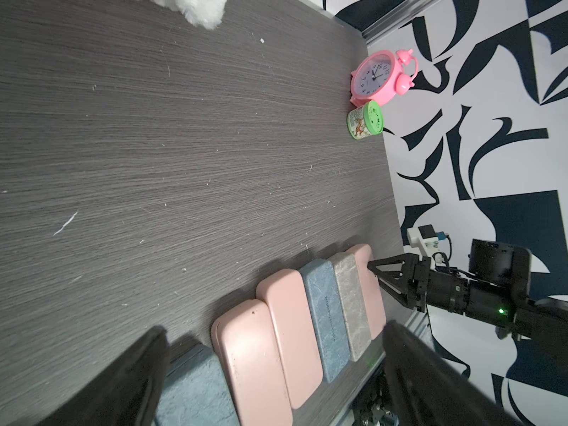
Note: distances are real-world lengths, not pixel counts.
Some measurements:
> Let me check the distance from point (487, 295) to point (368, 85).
About 42.7 cm apart.
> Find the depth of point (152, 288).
It's about 23.9 cm away.
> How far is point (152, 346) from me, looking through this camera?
Maybe 8.4 cm.
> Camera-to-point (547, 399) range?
I'd say 58.4 cm.
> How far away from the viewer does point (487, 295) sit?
I'd say 36.6 cm.
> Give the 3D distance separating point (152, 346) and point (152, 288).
That's roughly 18.1 cm.
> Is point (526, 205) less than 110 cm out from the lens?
Yes
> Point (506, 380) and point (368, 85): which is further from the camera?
point (506, 380)
